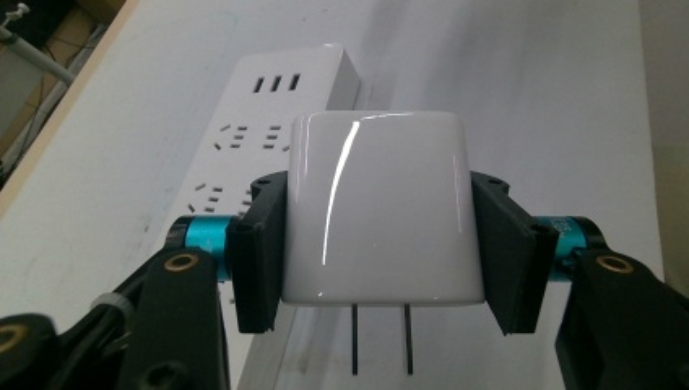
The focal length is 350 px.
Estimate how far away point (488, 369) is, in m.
0.14
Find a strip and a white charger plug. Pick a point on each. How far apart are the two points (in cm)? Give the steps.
Strip: at (268, 129), depth: about 21.1 cm
White charger plug: at (377, 220), depth: about 7.6 cm
Difference across the image: about 6.9 cm
Depth difference = 21.1 - 7.6 = 13.5 cm
Total distance = sqrt(difference across the image^2 + depth difference^2) = sqrt(6.9^2 + 13.5^2) = 15.2 cm
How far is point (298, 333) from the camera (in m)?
0.18
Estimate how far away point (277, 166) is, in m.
0.20
